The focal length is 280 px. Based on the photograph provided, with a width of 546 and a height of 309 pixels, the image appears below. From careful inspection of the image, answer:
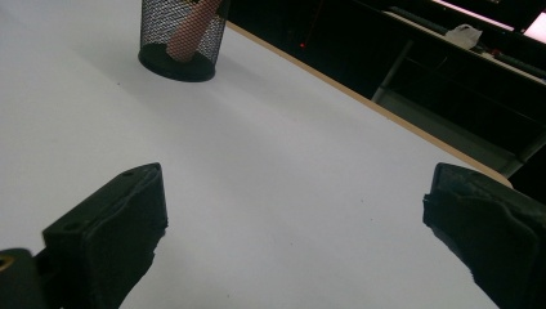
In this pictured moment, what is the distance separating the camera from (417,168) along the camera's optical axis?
12.73 inches

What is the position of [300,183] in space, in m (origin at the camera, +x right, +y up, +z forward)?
(0.023, -0.024, 0.229)

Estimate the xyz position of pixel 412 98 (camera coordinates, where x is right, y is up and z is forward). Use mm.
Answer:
(813, 325, 1617)

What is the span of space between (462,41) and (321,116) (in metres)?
1.039

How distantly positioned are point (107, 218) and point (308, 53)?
2.190 m

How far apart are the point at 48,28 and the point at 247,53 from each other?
243mm

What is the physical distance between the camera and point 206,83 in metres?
0.307

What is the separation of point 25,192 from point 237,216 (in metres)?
0.114

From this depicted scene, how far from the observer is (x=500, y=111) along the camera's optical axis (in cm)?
143.4

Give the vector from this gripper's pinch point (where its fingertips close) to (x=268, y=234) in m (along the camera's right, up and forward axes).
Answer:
(-0.011, -0.045, 0.066)

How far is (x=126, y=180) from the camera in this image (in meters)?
0.077

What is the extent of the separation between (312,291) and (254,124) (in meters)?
0.164

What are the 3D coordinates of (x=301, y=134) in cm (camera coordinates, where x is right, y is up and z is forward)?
(3.1, 2.1, 29.3)

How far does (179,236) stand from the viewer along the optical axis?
157mm

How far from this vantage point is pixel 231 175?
0.684ft

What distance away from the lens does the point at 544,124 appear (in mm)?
1347

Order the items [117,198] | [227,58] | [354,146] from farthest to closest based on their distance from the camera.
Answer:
[227,58]
[354,146]
[117,198]

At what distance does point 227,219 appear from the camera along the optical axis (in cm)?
17.6

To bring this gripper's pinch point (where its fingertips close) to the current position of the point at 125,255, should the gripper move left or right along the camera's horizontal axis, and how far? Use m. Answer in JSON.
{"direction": "left", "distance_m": 0.045}

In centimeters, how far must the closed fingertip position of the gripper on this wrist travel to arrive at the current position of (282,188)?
10.7

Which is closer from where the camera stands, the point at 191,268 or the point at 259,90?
the point at 191,268

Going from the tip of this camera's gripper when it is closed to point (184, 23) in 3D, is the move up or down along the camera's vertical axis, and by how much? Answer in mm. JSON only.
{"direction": "up", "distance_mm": 128}

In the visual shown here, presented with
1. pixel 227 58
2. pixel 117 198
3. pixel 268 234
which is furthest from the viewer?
pixel 227 58

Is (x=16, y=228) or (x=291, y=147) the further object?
(x=291, y=147)

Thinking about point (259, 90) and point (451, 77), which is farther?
point (451, 77)

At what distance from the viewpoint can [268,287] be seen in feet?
0.497

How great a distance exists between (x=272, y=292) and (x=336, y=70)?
1752mm
